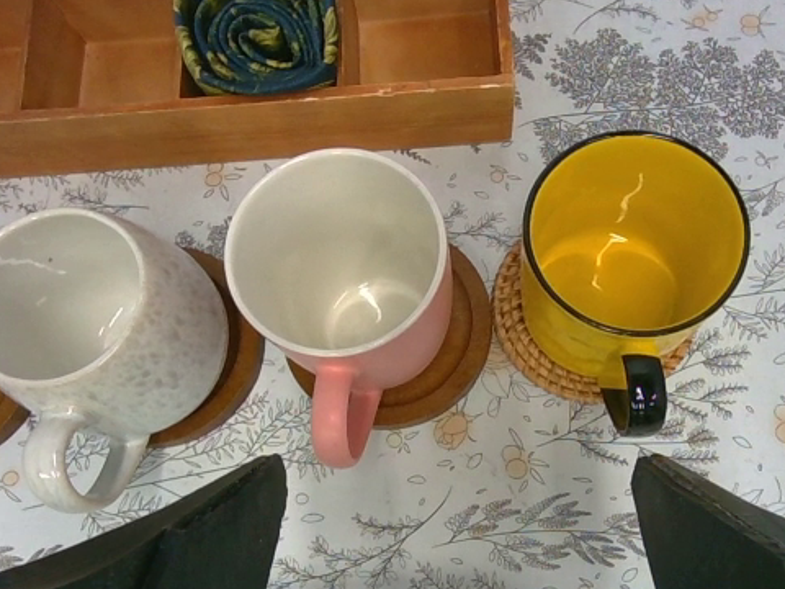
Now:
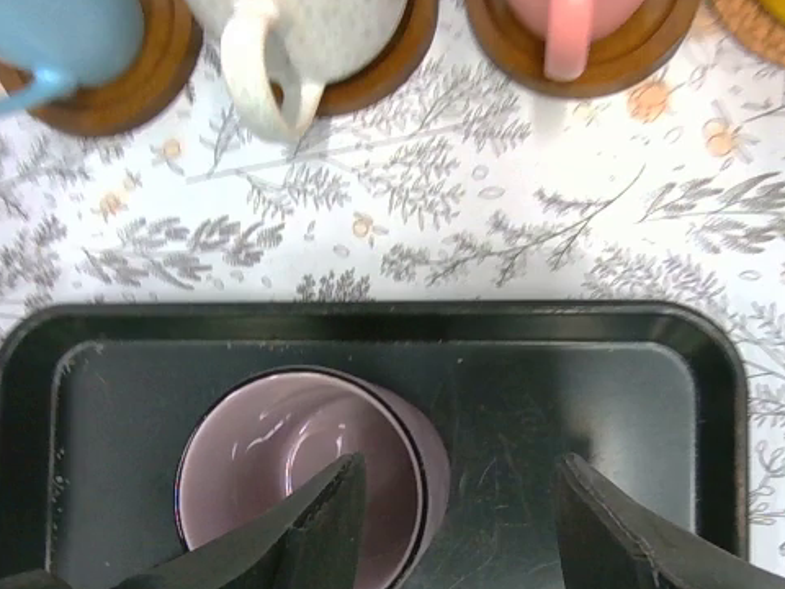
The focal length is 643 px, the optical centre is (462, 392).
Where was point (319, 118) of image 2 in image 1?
[153, 450]
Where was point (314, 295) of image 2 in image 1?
out of view
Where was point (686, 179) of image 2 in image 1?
[487, 501]
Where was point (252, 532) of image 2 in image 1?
on the gripper
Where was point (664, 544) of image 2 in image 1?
on the gripper
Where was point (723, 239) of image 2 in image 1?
[524, 557]
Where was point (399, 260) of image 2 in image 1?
hidden
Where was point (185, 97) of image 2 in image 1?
[27, 427]
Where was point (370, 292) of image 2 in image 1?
out of view
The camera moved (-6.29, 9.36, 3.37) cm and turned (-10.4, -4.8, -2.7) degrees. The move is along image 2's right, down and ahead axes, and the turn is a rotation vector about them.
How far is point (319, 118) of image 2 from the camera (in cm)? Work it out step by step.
In image 1: (153, 450)
Lens distortion: small
Without the rotation = (153, 450) rotated by (10.4, 4.8, 2.7) degrees = (217, 320)
Parallax in y = 320 − 118 = 202 px
Pixels from centre = 320 − 392 = -72 px
Depth = (focal length × move down − pixels from centre × move ahead) ÷ parallax = (643 × 9.36 − (-72) × 3.37) ÷ 202 = (6018.48 − (-242.64)) ÷ 202 = 6261.12 ÷ 202 = 31.0 cm
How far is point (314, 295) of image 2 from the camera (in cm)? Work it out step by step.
In image 1: out of view, so can't triangulate
Estimated depth ≈ 30.6 cm
